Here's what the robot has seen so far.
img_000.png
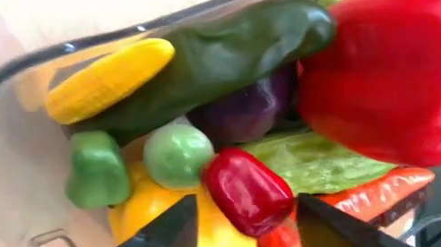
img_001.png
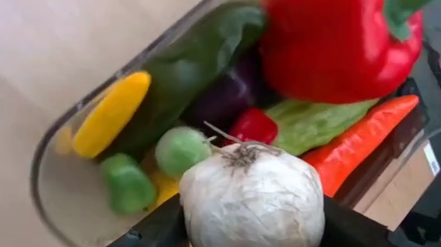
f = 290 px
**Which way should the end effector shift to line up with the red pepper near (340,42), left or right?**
Right

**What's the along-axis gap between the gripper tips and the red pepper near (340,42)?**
Approx. 3.9 cm

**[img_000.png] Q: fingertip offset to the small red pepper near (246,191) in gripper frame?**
Left by 0.0 cm, up by 0.5 cm, forward by 0.6 cm

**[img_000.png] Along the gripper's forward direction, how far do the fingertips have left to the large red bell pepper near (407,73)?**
Approx. 0.9 cm

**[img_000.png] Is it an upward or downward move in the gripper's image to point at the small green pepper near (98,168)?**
Up

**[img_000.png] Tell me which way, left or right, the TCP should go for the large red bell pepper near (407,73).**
Right

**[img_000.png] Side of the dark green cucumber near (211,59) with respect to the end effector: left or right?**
Left

